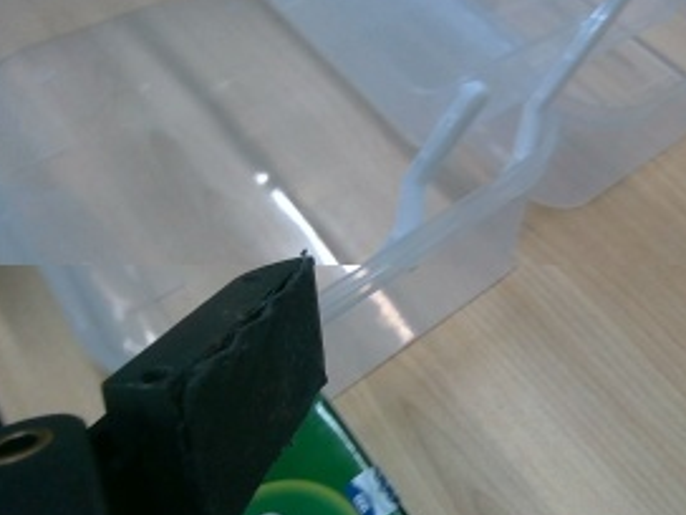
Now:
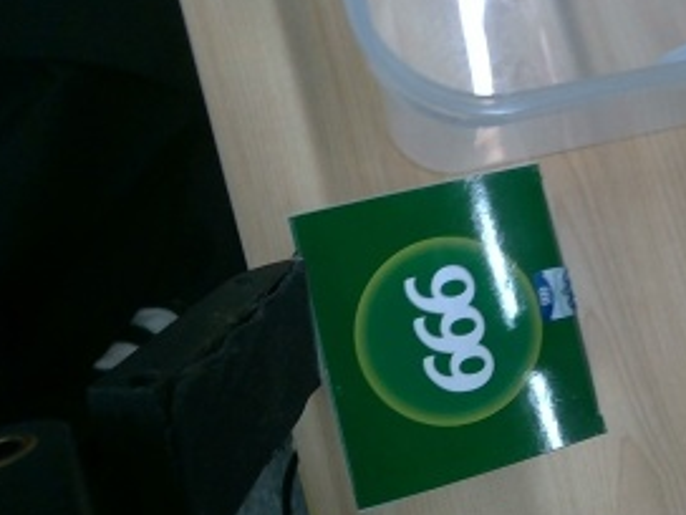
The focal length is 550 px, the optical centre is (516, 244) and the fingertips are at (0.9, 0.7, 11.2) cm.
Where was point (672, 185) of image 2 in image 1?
[503, 340]
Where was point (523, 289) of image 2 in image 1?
[337, 506]
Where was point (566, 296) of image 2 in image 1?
[384, 493]
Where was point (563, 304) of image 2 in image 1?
[383, 502]
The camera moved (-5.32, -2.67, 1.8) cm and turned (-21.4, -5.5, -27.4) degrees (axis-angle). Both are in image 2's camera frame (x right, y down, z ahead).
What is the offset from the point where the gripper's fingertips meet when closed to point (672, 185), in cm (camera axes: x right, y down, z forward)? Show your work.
In image 1: (503, 340)
Lens distortion: small
With the camera's turn undone = (503, 340) rotated by (21.4, 5.5, 27.4) degrees = (561, 136)
Shift in x = 561 - 672 = -111 px
Pixels from centre = 561 - 516 = 45 px
Depth = (focal length * move right - pixels from centre * move ahead) / shift = (550 * (-5.32) - 45 * 1.8) / (-111) = (-2926 - 81) / (-111) = -3007 / (-111) = 27.1 cm
Right of the camera = (x - centre x) * depth / focal length = (672 - 516) * 27.1 / 550 = 7.7 cm
Down from the camera = (y - centre y) * depth / focal length = (185 - 244) * 27.1 / 550 = -2.9 cm
Offset = (right, down, depth) - fingertips = (7.7, -2.9, 27.1) - (0.9, 0.7, 11.2) = (6.8, -3.6, 15.9) cm
Would the fingertips close on that exact spot? no
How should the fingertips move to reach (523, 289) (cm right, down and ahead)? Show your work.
In image 1: (337, 506)
Lens distortion: small
With the camera's turn undone = (337, 506) rotated by (21.4, 5.5, 27.4) degrees = (359, 200)
Shift in x = 359 - 523 = -164 px
Pixels from centre = 359 - 516 = -157 px
Depth = (focal length * move right - pixels from centre * move ahead) / shift = (550 * (-5.32) - (-157) * 1.8) / (-164) = (-2926 - (-282.6)) / (-164) = -2643.4 / (-164) = 16.1 cm
Right of the camera = (x - centre x) * depth / focal length = (523 - 516) * 16.1 / 550 = 0.2 cm
Down from the camera = (y - centre y) * depth / focal length = (289 - 244) * 16.1 / 550 = 1.3 cm
Offset = (right, down, depth) - fingertips = (0.2, 1.3, 16.1) - (0.9, 0.7, 11.2) = (-0.7, 0.6, 4.9) cm
Would the fingertips close on that exact spot? no
